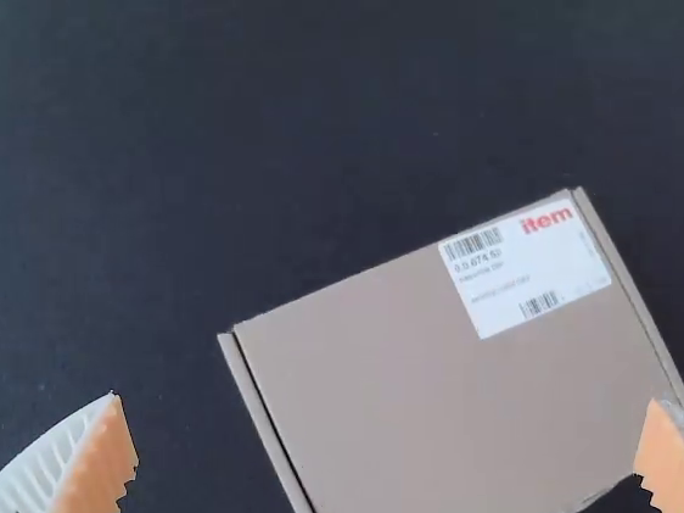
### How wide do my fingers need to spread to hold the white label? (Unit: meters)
0.045 meters

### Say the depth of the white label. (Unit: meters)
0.281 meters

